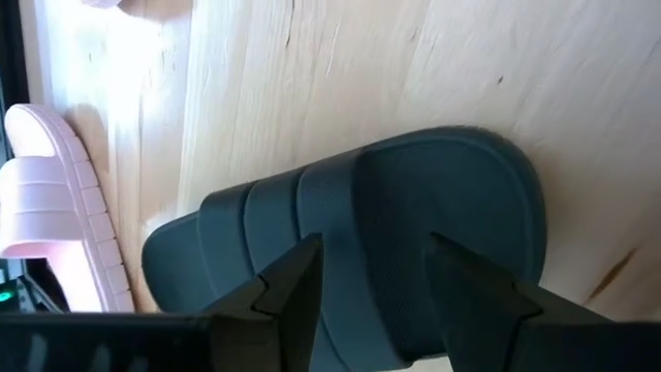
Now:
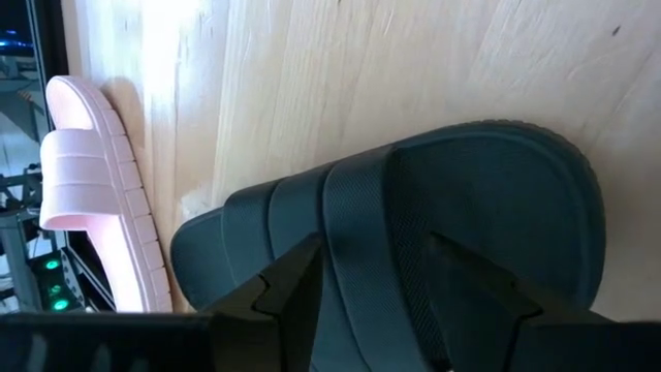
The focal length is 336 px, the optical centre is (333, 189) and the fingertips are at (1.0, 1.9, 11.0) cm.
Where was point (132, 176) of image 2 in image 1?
[96, 201]
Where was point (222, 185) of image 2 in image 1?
[186, 205]
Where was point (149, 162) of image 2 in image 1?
[113, 186]
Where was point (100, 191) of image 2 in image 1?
[62, 217]
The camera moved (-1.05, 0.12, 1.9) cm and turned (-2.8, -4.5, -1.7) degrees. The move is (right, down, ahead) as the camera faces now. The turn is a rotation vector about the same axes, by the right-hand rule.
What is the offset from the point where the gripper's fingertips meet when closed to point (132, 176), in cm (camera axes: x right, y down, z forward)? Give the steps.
Same point in image 1: (96, 201)
Lens distortion: small
Without the rotation = (96, 201) rotated by (2.8, 4.5, 1.7) degrees = (134, 178)
Parallax in x = 134 - 132 = 2 px, too small to triangulate
Depth by eye ≈ 29.5 cm
Right of the camera ≈ -17.8 cm
Down from the camera ≈ -1.2 cm
Offset = (right, down, depth) - fingertips = (-17.8, -1.2, 29.5) - (1.0, 1.9, 11.0) = (-18.8, -3.1, 18.5) cm
Between the fingers? no
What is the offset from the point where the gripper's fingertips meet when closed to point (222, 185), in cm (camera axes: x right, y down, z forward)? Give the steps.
Same point in image 1: (186, 205)
Lens distortion: small
Without the rotation = (186, 205) rotated by (2.8, 4.5, 1.7) degrees = (216, 184)
Parallax in x = 216 - 222 = -6 px, too small to triangulate
Depth by eye ≈ 23.3 cm
Right of the camera = (x - centre x) * depth / focal length = (222 - 333) * 23.3 / 336 = -7.7 cm
Down from the camera = (y - centre y) * depth / focal length = (185 - 189) * 23.3 / 336 = -0.3 cm
Offset = (right, down, depth) - fingertips = (-7.7, -0.3, 23.3) - (1.0, 1.9, 11.0) = (-8.7, -2.2, 12.3) cm
Between the fingers? no
